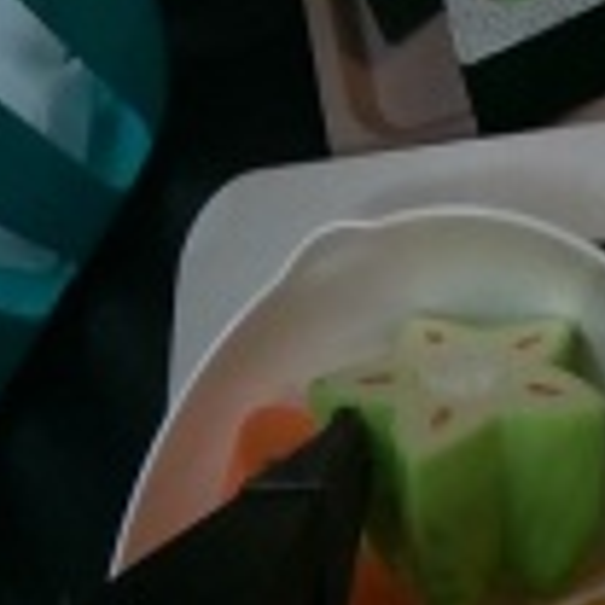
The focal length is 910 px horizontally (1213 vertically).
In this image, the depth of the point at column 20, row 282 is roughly 24.0 cm.
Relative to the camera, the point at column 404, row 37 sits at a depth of 23.0 cm.
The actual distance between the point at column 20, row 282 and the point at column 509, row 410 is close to 14.6 cm.
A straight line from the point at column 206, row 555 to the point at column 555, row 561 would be 5.9 cm long.
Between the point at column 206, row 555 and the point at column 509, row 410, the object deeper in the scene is the point at column 509, row 410.
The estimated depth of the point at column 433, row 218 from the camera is 15.9 cm.
